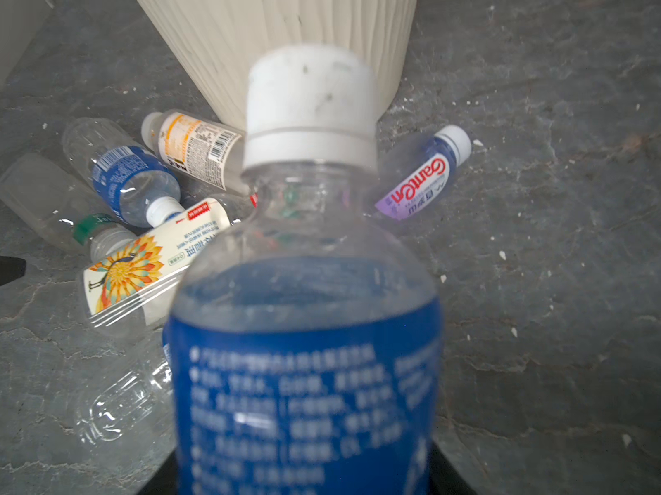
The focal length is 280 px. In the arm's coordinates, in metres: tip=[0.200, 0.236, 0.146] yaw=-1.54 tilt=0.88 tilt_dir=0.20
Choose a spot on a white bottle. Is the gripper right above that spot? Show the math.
White bottle: pixel (64, 212)
Going straight down, the gripper lands at: (341, 387)
Error right in the image ~ -0.247 m
Error up in the image ~ 0.142 m
Image right, in the arm's axes = (cos(yaw), sin(yaw)) = (cos(-1.54), sin(-1.54)) = (0.031, -1.000)
Image up, in the arm's axes = (-sin(yaw), cos(yaw)) = (1.000, 0.031)
Move = error right * image right + error up * image up = -0.247 * (0.031, -1.000) + 0.142 * (1.000, 0.031) = (0.134, 0.251) m
Target = tip + move = (0.200, 0.236) + (0.134, 0.251) = (0.334, 0.487) m
Length of the move = sqrt(0.134**2 + 0.251**2) = 0.285 m
Lined up (within 0.02 m)? 0.285 >= 0.02, so no
